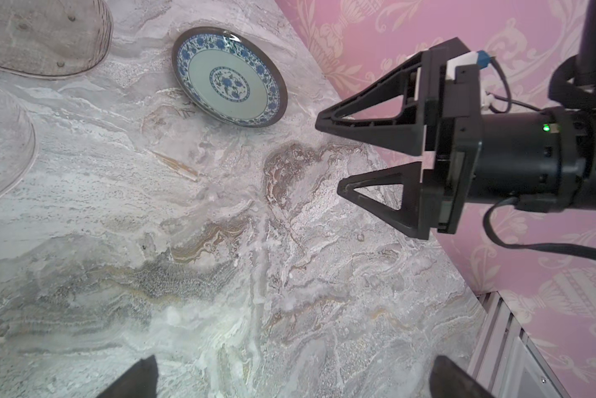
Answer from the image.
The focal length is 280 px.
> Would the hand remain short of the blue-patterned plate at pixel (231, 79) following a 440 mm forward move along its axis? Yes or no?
no
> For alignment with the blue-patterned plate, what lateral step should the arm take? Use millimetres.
79 mm to the left
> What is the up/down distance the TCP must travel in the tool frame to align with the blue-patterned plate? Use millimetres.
64 mm up
